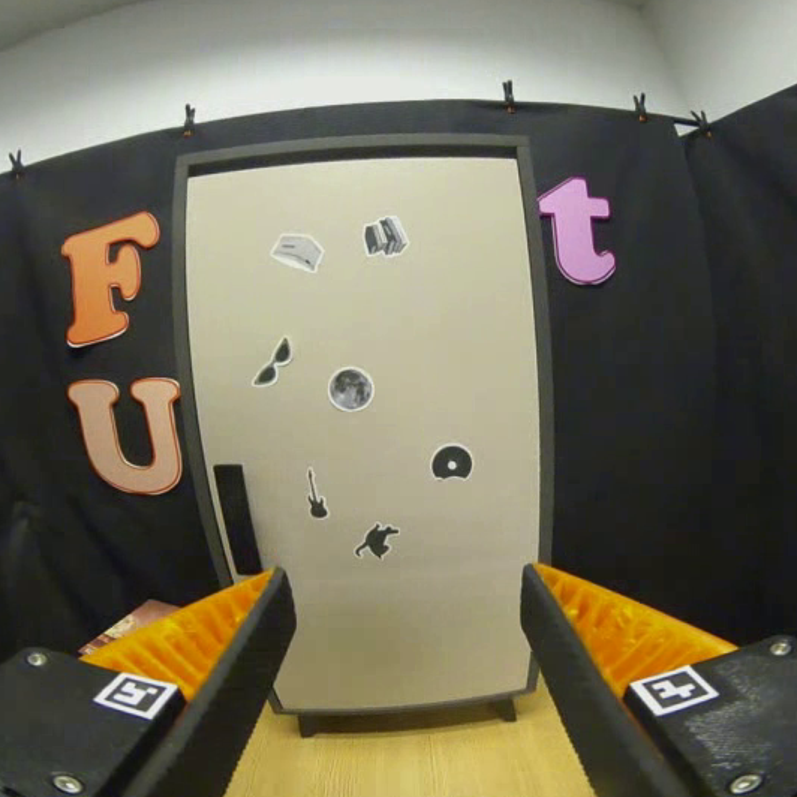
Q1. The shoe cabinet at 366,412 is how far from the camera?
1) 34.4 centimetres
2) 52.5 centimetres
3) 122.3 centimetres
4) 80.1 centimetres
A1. 2

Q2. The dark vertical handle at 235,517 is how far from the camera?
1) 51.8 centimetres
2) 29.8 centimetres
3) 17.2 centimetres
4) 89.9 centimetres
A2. 1

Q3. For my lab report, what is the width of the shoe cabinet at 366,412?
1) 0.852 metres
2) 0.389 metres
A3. 2

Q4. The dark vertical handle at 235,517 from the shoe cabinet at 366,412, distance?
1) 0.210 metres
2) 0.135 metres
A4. 1

